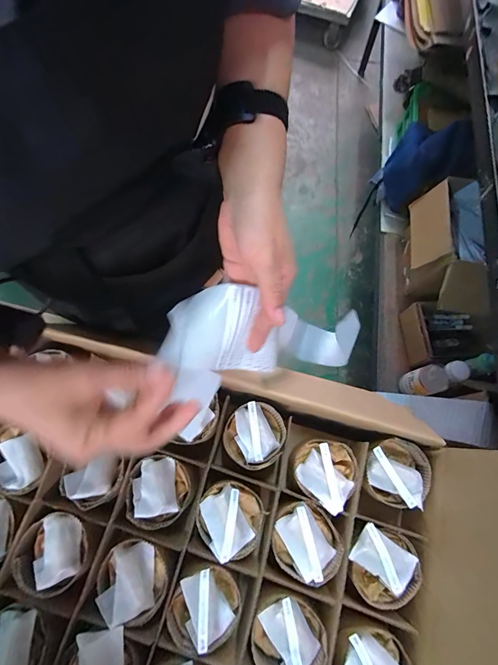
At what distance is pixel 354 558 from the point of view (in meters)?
0.39

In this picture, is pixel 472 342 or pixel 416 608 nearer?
pixel 416 608

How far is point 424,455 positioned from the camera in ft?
1.43

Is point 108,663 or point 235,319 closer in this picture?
point 235,319

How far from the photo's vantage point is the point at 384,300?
916 millimetres

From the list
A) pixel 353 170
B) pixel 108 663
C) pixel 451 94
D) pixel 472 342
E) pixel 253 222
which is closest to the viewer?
pixel 253 222

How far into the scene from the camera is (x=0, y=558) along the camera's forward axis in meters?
0.38

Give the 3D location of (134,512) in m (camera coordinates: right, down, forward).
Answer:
(-0.137, 0.214, 0.393)

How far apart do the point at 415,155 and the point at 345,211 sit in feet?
1.60

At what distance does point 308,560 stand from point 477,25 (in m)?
0.97

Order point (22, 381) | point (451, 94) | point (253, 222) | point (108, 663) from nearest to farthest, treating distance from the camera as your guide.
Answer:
point (22, 381) < point (253, 222) < point (108, 663) < point (451, 94)

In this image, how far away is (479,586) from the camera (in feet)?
1.13

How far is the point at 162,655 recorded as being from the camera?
14.23 inches

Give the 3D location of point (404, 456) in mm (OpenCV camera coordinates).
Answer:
(216, 171, 457)

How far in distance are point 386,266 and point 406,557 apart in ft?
2.44

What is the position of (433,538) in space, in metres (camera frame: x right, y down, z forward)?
(0.228, 0.255, 0.409)

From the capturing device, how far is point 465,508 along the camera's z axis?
377mm

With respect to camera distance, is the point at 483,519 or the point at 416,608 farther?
the point at 416,608

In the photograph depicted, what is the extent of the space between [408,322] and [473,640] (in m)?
0.63

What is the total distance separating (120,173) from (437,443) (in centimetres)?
46.6

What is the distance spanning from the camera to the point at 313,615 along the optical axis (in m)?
0.38

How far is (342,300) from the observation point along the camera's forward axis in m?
1.30

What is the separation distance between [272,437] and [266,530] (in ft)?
0.36
